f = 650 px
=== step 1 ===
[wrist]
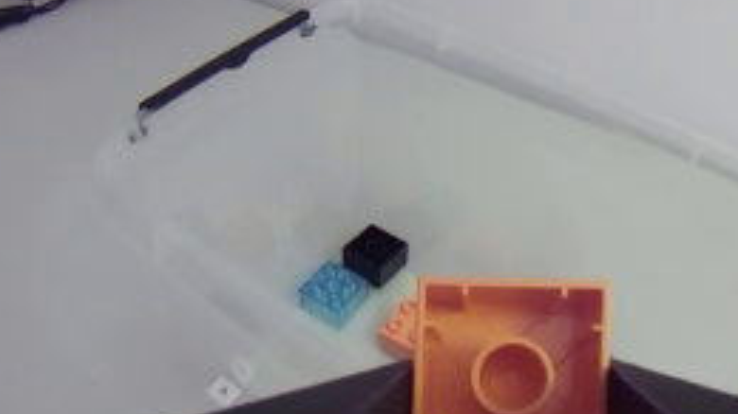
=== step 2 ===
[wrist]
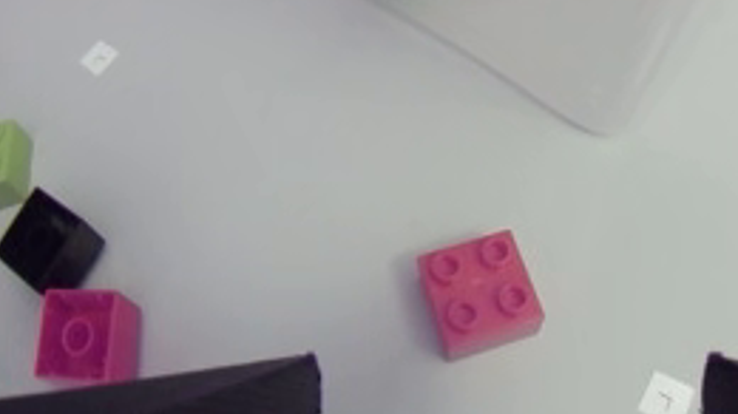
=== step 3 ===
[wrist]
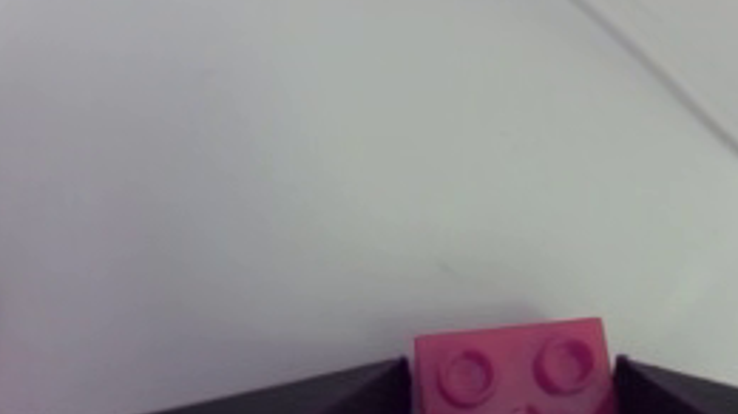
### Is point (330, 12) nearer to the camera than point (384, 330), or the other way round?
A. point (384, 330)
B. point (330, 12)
A. point (384, 330)

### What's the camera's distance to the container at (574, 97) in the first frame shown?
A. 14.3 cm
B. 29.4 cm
B. 29.4 cm

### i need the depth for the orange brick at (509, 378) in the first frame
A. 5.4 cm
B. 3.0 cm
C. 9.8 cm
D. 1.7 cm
C. 9.8 cm

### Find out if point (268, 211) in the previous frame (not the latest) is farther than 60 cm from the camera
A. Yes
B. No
B. No

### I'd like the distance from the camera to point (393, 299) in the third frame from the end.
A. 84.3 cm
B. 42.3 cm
B. 42.3 cm

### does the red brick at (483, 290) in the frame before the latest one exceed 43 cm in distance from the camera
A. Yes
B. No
B. No

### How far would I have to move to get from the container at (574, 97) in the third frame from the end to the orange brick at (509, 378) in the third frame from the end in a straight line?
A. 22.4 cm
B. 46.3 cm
A. 22.4 cm

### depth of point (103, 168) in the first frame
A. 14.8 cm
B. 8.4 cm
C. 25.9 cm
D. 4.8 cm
C. 25.9 cm

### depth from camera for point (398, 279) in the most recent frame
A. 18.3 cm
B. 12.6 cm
B. 12.6 cm

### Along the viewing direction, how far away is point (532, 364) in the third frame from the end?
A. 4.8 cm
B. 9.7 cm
B. 9.7 cm

